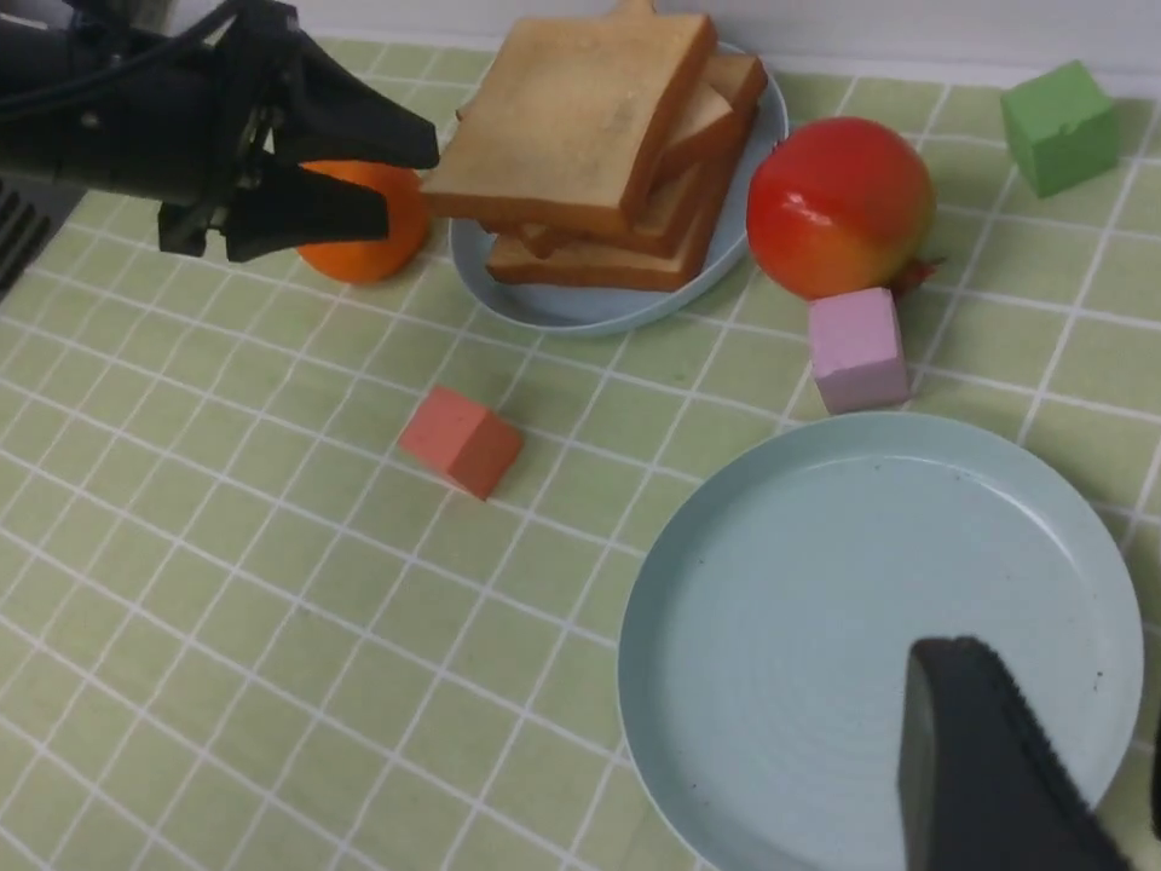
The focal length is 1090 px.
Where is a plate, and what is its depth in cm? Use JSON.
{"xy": [884, 534], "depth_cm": 42.6}
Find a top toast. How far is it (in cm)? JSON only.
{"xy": [550, 155], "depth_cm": 50.5}
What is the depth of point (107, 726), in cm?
53.8
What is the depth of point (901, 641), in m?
0.404
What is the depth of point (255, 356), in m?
0.630
